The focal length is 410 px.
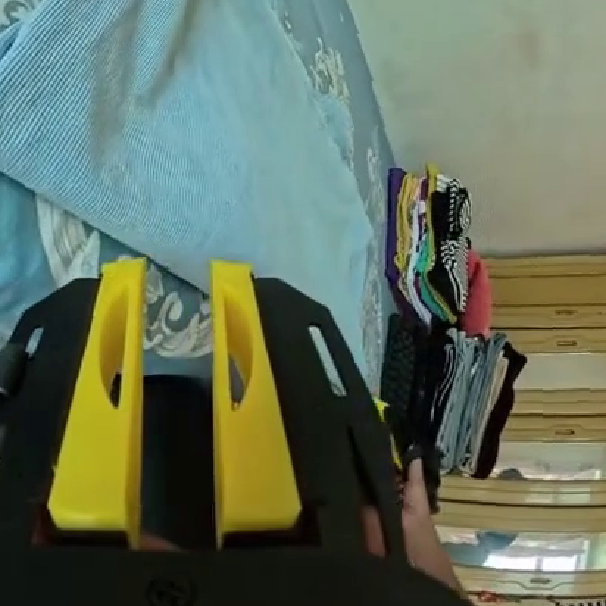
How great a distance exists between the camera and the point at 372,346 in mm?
1141

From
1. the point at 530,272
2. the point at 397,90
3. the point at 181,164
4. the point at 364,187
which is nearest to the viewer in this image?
the point at 181,164

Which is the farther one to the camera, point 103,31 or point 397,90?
point 397,90

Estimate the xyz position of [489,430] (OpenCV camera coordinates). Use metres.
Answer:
(0.599, 0.387, 1.241)

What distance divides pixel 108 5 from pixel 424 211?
1.411 metres

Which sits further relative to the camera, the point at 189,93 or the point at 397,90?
the point at 397,90

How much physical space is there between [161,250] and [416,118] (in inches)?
59.73

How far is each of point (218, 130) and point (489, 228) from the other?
2.097 metres

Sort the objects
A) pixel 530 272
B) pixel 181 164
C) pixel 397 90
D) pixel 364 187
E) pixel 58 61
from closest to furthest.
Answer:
1. pixel 58 61
2. pixel 181 164
3. pixel 364 187
4. pixel 397 90
5. pixel 530 272

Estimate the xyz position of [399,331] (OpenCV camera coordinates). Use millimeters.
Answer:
(324, 95, 1396)

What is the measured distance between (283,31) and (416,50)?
0.938 metres

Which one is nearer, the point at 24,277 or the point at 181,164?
the point at 24,277

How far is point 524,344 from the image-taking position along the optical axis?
2.106 m

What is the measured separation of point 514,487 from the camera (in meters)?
1.946

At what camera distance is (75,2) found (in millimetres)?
156

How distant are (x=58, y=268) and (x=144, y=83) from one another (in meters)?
0.136

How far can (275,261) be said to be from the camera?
43.0 centimetres

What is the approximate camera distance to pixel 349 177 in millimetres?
834

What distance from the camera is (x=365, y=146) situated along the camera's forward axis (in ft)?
3.688

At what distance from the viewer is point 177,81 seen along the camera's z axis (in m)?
0.269

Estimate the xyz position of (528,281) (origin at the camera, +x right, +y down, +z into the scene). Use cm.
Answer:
(128.2, -10.1, 222.1)

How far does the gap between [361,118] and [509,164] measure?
940 mm

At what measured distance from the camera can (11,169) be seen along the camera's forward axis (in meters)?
0.145
